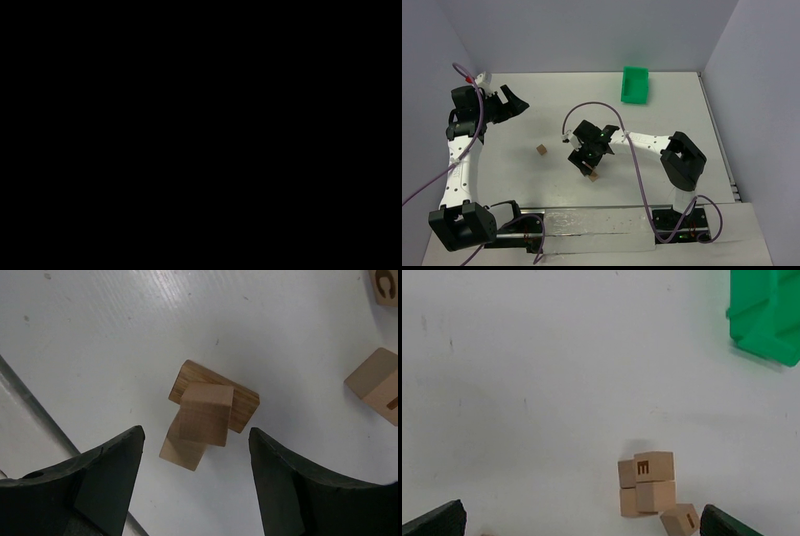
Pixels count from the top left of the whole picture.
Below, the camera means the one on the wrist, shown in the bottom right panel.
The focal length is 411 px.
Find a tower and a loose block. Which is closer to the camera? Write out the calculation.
Tower: pixel (645, 484), depth ≈ 41.7 cm
Loose block: pixel (678, 519), depth ≈ 46.2 cm
Depths: 41.7 < 46.2
Closer: tower
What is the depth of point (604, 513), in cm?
44.3
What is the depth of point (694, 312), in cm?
55.0
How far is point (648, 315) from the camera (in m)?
0.506
